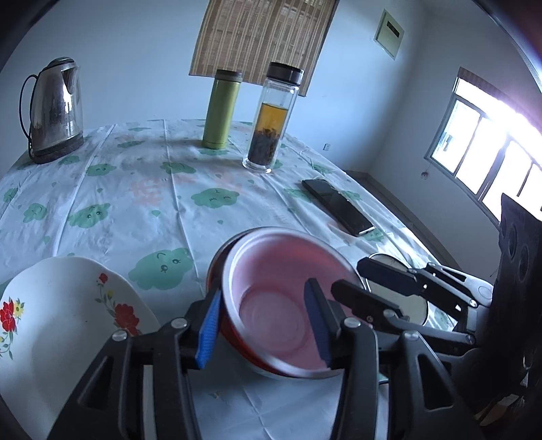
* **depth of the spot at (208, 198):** 288 mm
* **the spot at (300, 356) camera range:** 130 mm
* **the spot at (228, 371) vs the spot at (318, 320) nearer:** the spot at (318, 320)
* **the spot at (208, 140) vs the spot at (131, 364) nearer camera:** the spot at (131, 364)
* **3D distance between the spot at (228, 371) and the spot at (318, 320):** 97 mm
